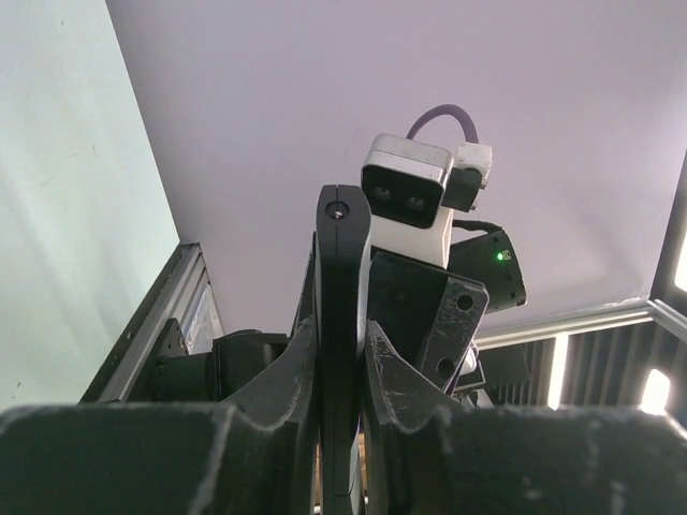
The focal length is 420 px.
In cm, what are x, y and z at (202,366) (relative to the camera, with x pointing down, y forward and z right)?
(11.8, 46.6, -16.2)

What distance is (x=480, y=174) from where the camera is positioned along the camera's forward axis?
225 millimetres

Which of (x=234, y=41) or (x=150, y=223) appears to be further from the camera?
(x=234, y=41)

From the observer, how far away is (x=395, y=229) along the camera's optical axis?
0.231 m

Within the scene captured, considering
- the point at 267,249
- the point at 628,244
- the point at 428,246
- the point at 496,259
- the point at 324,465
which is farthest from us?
the point at 628,244

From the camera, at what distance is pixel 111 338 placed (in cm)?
41.0

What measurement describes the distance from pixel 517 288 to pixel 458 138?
48.3 cm

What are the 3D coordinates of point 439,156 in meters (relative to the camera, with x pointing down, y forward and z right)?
(-0.052, 0.208, 0.046)

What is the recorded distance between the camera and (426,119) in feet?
2.183

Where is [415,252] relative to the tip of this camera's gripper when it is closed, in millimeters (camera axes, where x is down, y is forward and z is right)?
(-22, 79, 39)

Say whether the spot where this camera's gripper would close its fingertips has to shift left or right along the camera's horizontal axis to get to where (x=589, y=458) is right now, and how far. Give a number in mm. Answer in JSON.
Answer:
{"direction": "right", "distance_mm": 20}

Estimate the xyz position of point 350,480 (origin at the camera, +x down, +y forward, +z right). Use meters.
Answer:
(0.062, 0.118, 0.001)

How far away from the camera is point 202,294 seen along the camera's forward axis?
0.721 meters

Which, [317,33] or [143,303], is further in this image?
[317,33]

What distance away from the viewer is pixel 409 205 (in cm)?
21.9

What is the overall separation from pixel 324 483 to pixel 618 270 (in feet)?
3.060

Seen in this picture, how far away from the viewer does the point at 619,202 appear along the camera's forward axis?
0.783 m

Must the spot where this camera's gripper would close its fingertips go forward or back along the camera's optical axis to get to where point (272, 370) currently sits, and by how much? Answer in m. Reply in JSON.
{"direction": "back", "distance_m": 0.052}

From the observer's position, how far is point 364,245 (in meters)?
0.094

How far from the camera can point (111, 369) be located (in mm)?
408

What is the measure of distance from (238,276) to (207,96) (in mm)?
315

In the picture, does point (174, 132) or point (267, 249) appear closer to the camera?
point (174, 132)

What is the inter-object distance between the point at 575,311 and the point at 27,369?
37.03 inches

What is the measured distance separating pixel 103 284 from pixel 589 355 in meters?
3.400

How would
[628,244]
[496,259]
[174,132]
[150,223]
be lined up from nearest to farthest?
[496,259] < [150,223] < [174,132] < [628,244]

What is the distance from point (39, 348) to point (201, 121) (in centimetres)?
43.8

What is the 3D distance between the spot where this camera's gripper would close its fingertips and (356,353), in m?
0.047
